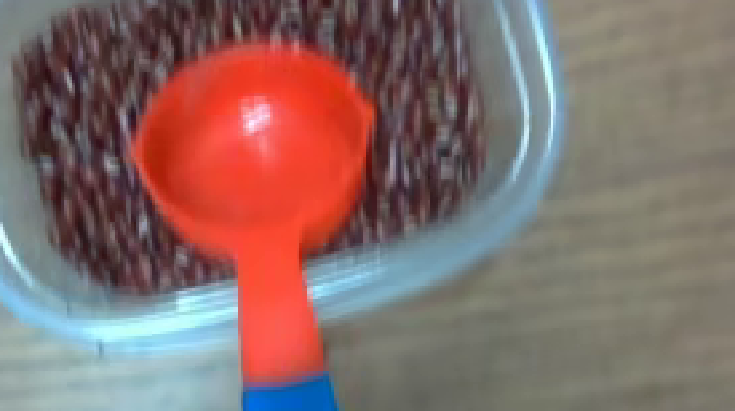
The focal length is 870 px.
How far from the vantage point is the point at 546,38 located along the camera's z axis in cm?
23.2

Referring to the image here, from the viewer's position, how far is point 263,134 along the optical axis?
0.861ft

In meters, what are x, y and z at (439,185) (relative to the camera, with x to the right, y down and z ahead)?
(0.020, -0.005, 0.260)

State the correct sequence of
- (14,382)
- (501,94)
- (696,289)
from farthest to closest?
(696,289)
(14,382)
(501,94)

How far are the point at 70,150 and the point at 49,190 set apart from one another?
1.4cm

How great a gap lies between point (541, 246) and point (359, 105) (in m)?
0.09

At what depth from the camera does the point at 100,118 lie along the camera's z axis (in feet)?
0.86

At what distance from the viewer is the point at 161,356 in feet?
0.93

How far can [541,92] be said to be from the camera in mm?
232

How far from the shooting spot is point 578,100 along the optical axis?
0.31 meters

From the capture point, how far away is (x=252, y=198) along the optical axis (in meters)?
0.26

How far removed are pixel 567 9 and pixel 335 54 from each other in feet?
0.30

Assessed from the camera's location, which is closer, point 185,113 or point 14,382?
point 185,113

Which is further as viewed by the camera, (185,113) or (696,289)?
(696,289)

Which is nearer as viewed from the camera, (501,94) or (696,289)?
(501,94)

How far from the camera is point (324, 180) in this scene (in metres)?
0.26

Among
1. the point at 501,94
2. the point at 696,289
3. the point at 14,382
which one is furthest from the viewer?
the point at 696,289

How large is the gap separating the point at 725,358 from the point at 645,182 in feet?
0.21

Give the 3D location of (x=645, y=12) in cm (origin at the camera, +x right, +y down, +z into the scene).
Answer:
(9.2, -6.4, 31.2)

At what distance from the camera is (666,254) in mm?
304

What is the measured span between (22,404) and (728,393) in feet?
0.78

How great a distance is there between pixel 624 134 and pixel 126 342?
0.18m

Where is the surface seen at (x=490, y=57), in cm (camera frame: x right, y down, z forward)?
(3.3, -4.1, 25.3)
